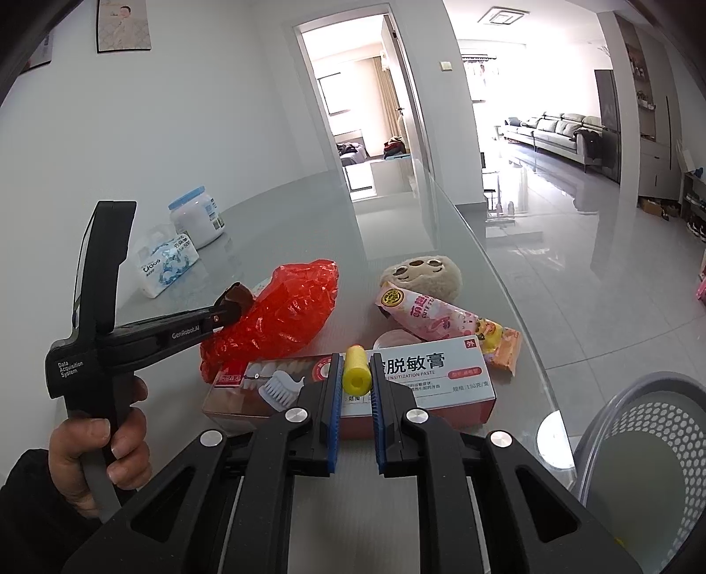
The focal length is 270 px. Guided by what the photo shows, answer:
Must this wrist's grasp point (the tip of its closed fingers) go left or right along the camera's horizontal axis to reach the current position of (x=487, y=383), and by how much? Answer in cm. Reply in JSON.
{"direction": "right", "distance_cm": 7.7}

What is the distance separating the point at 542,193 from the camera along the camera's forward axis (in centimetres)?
220.4

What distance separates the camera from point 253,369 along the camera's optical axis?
19.1cm

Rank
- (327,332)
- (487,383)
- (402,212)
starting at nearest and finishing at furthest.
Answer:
(487,383) → (327,332) → (402,212)

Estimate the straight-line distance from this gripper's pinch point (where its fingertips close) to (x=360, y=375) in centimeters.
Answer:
2.2

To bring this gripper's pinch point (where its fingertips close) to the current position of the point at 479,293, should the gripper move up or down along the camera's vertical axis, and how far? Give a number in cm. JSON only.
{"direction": "up", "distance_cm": 4.5}

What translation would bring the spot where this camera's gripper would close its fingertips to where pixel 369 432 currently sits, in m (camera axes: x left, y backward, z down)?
(-0.009, -0.031, 0.048)

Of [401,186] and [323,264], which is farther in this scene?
[401,186]

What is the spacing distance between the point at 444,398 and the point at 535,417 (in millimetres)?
77

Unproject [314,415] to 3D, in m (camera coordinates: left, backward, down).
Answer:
(0.013, -0.082, 0.037)

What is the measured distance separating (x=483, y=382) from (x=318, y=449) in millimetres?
114

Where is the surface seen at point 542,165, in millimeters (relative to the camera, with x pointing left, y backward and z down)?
(-2839, -2976, -2041)

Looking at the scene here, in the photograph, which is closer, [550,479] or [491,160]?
[550,479]

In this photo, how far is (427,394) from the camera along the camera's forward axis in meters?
0.15

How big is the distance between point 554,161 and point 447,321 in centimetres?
496.9

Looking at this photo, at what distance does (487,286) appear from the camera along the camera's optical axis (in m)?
0.26

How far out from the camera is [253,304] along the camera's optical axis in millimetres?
210

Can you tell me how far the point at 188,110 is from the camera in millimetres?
762

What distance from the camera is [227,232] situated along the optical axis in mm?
704

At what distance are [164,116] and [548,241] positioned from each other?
2.29 meters

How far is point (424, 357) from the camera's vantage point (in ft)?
0.55

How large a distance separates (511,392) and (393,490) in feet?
0.35

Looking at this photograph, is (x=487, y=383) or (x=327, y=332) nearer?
(x=487, y=383)

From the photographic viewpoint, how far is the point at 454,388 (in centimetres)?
14.5

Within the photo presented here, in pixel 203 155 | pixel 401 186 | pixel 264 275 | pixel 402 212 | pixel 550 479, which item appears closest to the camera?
pixel 550 479

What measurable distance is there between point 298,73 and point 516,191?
2407 mm

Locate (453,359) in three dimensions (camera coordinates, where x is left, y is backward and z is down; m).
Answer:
(-0.062, -0.160, 0.036)
